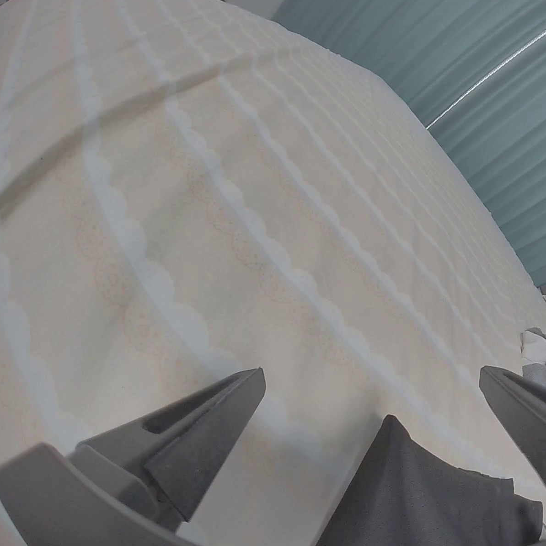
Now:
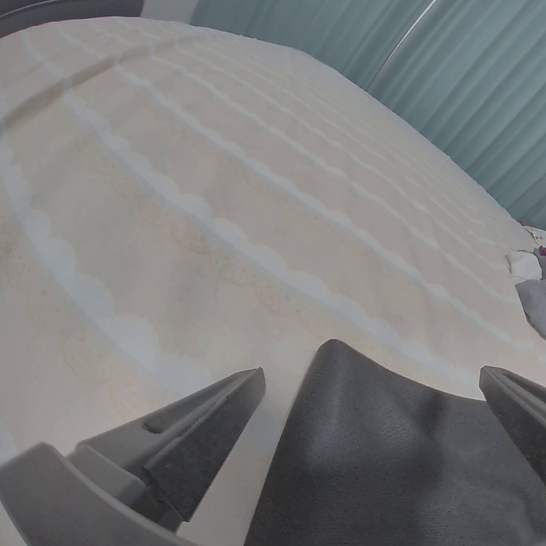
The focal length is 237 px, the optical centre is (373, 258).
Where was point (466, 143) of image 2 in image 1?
[508, 201]
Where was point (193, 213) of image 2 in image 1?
[305, 292]
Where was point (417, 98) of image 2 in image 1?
[473, 146]
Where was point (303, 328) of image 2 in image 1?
[376, 402]
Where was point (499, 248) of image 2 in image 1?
[517, 325]
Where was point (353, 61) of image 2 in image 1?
[422, 96]
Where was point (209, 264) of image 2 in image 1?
[318, 345]
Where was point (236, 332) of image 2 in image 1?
[335, 404]
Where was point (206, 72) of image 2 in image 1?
[303, 102]
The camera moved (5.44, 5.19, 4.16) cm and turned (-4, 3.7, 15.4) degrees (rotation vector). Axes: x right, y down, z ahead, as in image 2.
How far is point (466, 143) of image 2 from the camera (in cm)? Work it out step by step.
Match in image 1: (508, 201)
Lens distortion: too large to triangulate
Estimated depth ≈ 129.1 cm
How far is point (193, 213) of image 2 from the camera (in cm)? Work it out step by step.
Match in image 1: (305, 292)
Lens distortion: too large to triangulate
Estimated depth ≈ 11.7 cm
